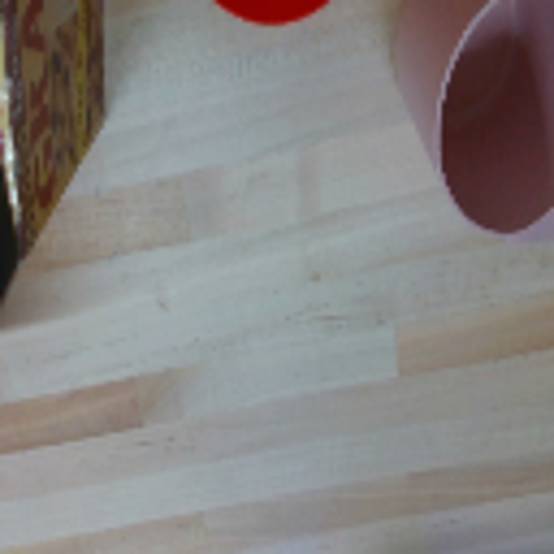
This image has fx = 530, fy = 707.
Input: How far away does the spot at (318,465) sit from the point where this was shot?
1: 20.8cm
2: 43.0cm
Output: 2: 43.0cm
Input: depth of the spot at (80,214)
1: 75.7cm
2: 163.7cm
3: 16.2cm
4: 35.0cm
Output: 4: 35.0cm
Input: Estimate how far from the lens the spot at (396,512) is.
1: 24.6cm
2: 82.0cm
3: 44.9cm
Output: 3: 44.9cm
Input: What's the depth to the spot at (106,153)?
1: 61.5cm
2: 33.6cm
Output: 2: 33.6cm
